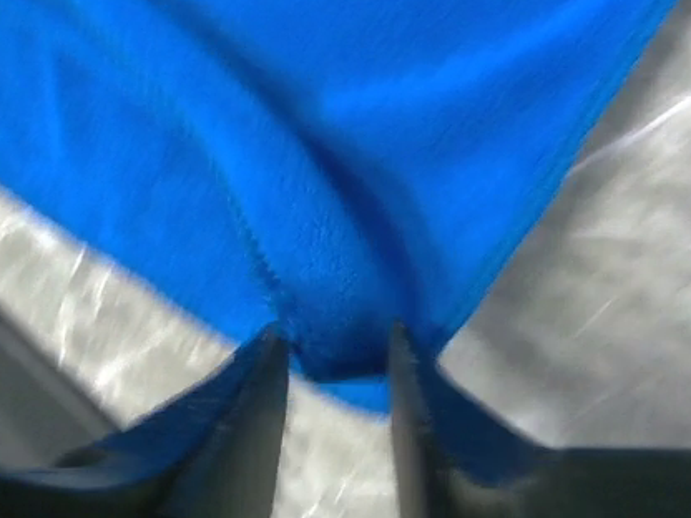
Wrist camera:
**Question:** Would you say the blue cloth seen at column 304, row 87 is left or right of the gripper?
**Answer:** Left

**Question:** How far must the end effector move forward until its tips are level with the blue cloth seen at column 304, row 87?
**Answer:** Roughly 0.066 m

